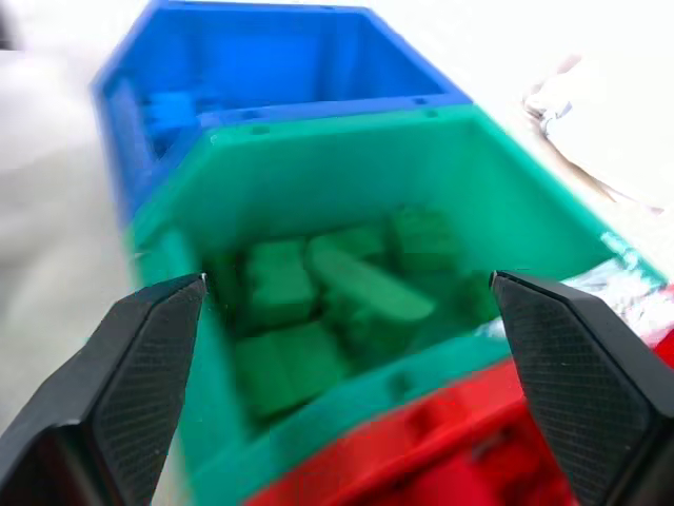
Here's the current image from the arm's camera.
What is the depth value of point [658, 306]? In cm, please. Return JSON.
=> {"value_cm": 14.7}
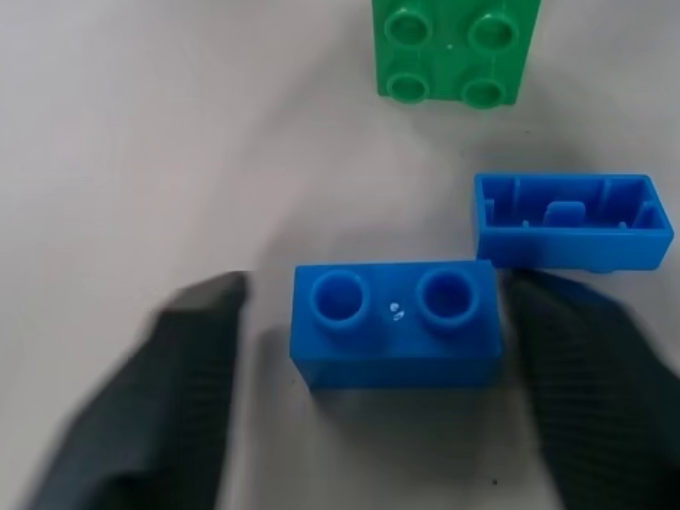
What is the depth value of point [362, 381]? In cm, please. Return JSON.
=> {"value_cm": 9.5}
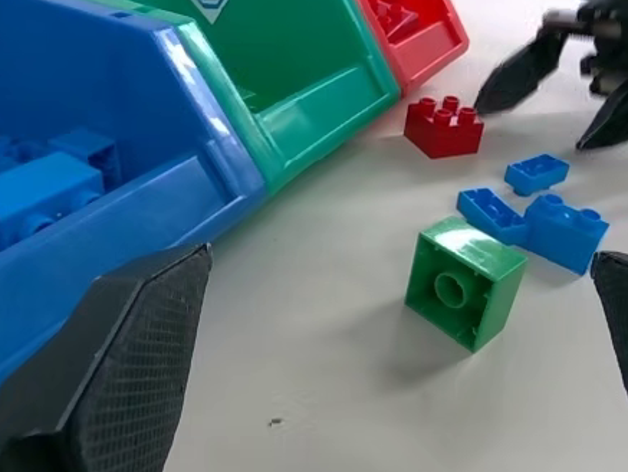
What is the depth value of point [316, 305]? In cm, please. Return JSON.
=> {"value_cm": 19.2}
